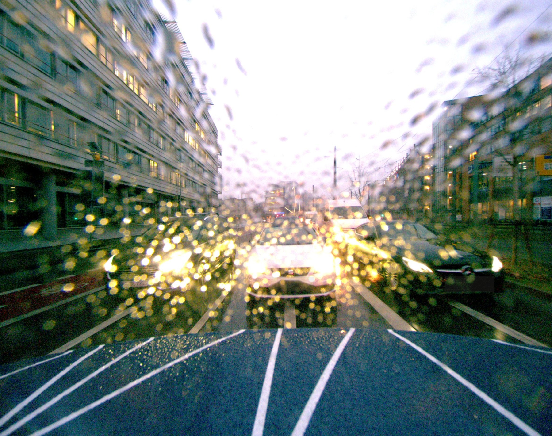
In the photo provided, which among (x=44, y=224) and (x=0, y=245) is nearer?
(x=0, y=245)

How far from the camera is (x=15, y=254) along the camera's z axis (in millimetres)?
9986

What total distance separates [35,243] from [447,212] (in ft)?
220

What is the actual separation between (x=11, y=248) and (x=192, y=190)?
22814 millimetres

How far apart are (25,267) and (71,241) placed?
5.21 meters

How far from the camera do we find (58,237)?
1241 cm

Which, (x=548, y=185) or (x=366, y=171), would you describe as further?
(x=548, y=185)

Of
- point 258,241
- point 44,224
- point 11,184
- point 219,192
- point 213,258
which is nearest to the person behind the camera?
point 258,241

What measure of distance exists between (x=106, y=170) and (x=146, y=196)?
7233mm

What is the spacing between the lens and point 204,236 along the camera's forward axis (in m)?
5.45

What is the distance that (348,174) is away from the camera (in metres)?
17.1

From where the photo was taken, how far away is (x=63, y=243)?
40.4 ft

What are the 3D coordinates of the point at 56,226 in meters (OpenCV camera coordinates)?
(-12.10, 0.50, 12.15)

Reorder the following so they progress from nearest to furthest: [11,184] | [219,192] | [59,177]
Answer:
[11,184]
[59,177]
[219,192]

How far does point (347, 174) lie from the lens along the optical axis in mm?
16938

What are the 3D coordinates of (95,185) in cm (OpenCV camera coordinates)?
(-943, -172, 1151)

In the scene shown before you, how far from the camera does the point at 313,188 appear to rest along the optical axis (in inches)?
2124

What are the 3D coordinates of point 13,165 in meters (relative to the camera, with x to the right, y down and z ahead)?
(-12.45, -2.46, 10.53)

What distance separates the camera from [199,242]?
5014mm

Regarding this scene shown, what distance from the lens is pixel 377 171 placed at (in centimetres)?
2418

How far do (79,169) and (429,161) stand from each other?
263 ft

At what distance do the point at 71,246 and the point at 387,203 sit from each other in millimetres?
41622

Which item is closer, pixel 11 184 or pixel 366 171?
pixel 11 184
